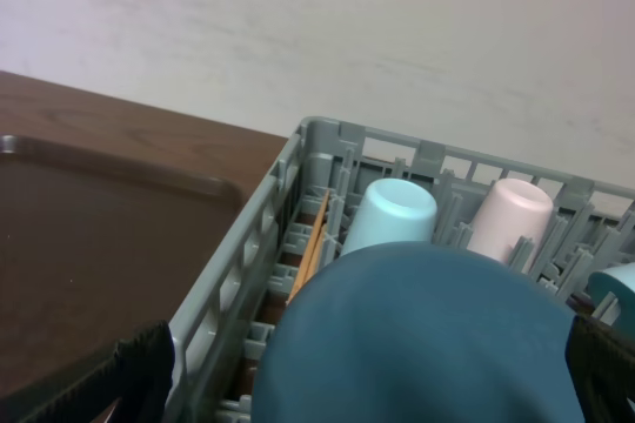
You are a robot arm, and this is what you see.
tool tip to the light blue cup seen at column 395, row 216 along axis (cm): 17
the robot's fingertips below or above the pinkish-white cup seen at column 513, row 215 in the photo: below
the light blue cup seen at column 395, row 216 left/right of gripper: right
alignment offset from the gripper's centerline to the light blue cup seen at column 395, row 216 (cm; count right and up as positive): +2, -5
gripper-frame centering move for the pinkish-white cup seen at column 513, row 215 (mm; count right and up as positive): +123, -74
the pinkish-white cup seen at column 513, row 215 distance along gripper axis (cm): 23
